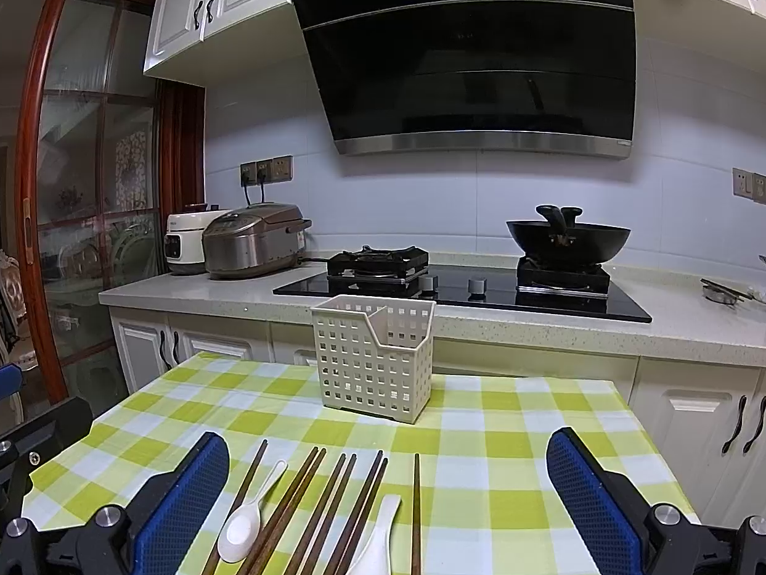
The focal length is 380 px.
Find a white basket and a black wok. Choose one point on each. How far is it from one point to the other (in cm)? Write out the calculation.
White basket: at (374, 345), depth ~ 47.6 cm
Black wok: at (556, 242), depth ~ 71.4 cm
Gap in the image plane ~ 41.1 cm
Depth gap = 71.4 - 47.6 = 23.8 cm
Total distance = sqrt(gap in the image plane**2 + depth gap**2) = sqrt(41.1**2 + 23.8**2) = 47.5 cm
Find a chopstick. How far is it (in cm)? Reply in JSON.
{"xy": [209, 568], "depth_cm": 25.3}
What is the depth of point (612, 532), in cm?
6.8
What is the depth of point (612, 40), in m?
0.614
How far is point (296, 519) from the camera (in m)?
0.325
